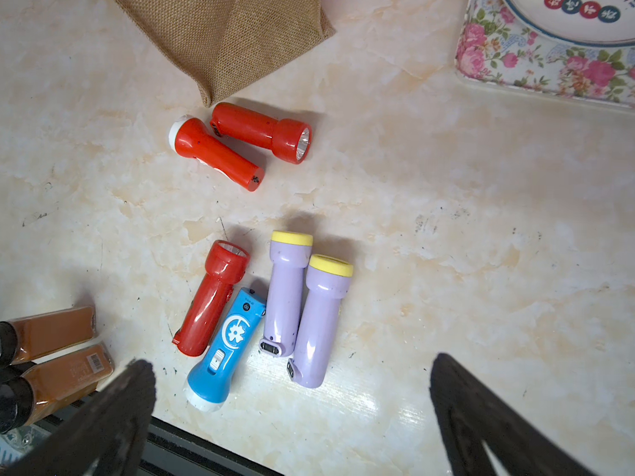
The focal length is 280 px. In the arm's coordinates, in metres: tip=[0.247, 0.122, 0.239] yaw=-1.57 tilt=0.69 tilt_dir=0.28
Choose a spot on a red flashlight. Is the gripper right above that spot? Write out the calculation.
Red flashlight: at (227, 258)
Going straight down, the gripper lands at: (337, 306)
Gap right in the image: about -0.116 m
Gap up in the image: about 0.044 m
Image right, in the arm's axes = (cos(yaw), sin(yaw)) = (cos(-1.57), sin(-1.57)) = (0.001, -1.000)
Image up, in the arm's axes = (-sin(yaw), cos(yaw)) = (1.000, 0.001)
Move = gap right * image right + gap up * image up = -0.116 * (0.001, -1.000) + 0.044 * (1.000, 0.001) = (0.044, 0.116) m
Goal = tip + move = (0.247, 0.122) + (0.044, 0.116) = (0.291, 0.238) m
Length of the move = sqrt(0.044^2 + 0.116^2) = 0.124 m
Lined up (within 0.02 m)? 0.124 >= 0.02, so no
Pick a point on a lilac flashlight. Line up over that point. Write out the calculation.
Lilac flashlight: at (329, 276)
Going straight down, the gripper lands at: (337, 306)
Gap right in the image: about -0.007 m
Gap up in the image: about 0.028 m
Image right, in the arm's axes = (cos(yaw), sin(yaw)) = (cos(-1.57), sin(-1.57)) = (0.001, -1.000)
Image up, in the arm's axes = (-sin(yaw), cos(yaw)) = (1.000, 0.001)
Move = gap right * image right + gap up * image up = -0.007 * (0.001, -1.000) + 0.028 * (1.000, 0.001) = (0.028, 0.007) m
Goal = tip + move = (0.247, 0.122) + (0.028, 0.007) = (0.275, 0.129) m
Length of the move = sqrt(0.028^2 + 0.007^2) = 0.029 m
Lined up already (within 0.02 m)? 0.029 >= 0.02, so no
